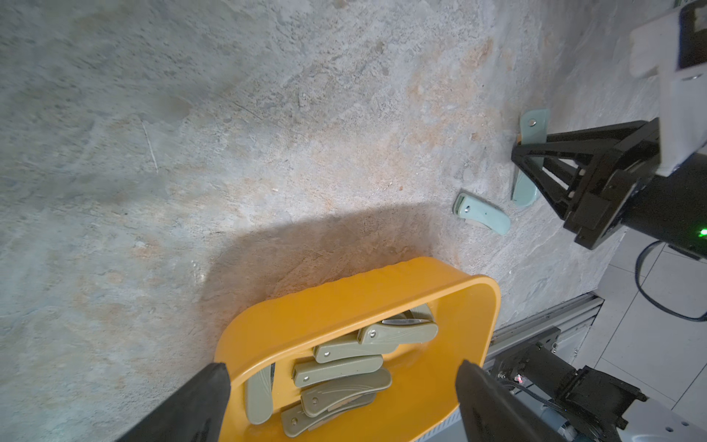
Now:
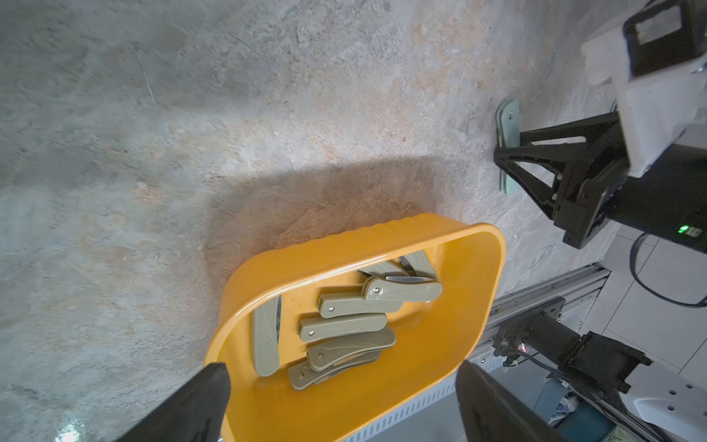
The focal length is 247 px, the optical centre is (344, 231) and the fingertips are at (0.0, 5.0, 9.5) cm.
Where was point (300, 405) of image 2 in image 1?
out of view
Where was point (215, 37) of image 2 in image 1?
[219, 106]
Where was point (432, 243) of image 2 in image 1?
[430, 297]
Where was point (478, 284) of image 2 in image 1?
[474, 327]
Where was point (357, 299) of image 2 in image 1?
[353, 343]
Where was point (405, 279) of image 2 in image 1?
[402, 321]
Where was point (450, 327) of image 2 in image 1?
[446, 368]
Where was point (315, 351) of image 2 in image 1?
[310, 395]
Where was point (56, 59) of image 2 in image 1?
[62, 133]
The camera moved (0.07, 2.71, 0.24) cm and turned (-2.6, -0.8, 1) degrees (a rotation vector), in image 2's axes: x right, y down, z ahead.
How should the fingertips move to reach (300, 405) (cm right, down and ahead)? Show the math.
In image 1: out of view, so can't triangulate
Depth by eye ≈ 22.0 cm
Right of the camera ≈ -3.9 cm
Down from the camera ≈ 14.5 cm
Offset = (right, down, depth) - fingertips = (-3.9, 14.5, 22.0) - (0.0, 5.0, 9.5) = (-3.9, 9.5, 12.5) cm
Would the fingertips close on that exact spot? no
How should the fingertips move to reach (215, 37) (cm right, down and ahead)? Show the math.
In image 1: (219, 106)
Lens distortion: small
Corrected for the turn = (219, 106) rotated by (2.6, 0.8, -1) degrees = (218, 95)
Parallax in y = 95 - 37 = 58 px
Pixels from centre = 95 - 231 = -136 px
Depth = (focal length · move down - pixels from centre · move ahead) / parallax = (247 · 2.71 - (-136) · 0.24) / 58 = (669.37 - (-32.64)) / 58 = 702.01 / 58 = 12.1 cm
Right of the camera ≈ -6.3 cm
Down from the camera ≈ -8.9 cm
Offset = (right, down, depth) - fingertips = (-6.3, -8.9, 12.1) - (0.0, 5.0, 9.5) = (-6.3, -13.9, 2.6) cm
Would the fingertips close on that exact spot? no
